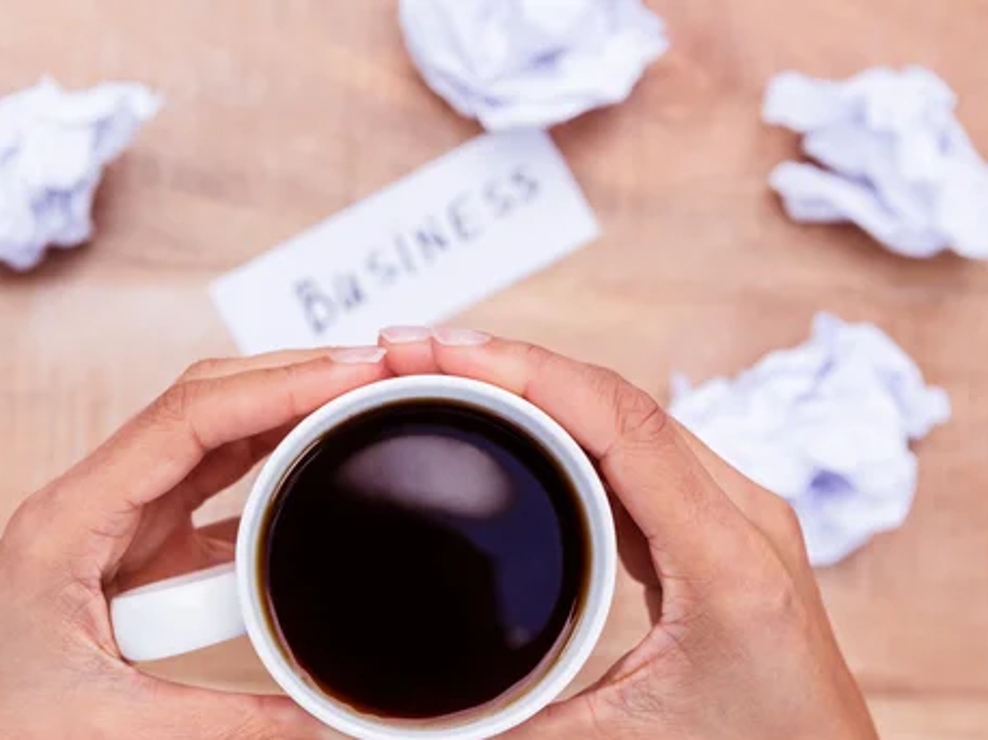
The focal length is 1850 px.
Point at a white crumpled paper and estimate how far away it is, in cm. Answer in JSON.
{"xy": [825, 430], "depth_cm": 52.7}
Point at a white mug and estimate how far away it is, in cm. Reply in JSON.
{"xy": [249, 605], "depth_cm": 38.5}
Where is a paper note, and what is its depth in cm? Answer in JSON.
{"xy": [415, 247], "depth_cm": 54.6}
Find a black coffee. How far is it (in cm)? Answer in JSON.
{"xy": [426, 562], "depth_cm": 43.8}
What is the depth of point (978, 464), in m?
0.55
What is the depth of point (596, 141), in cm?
54.9
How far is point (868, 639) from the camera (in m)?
0.54
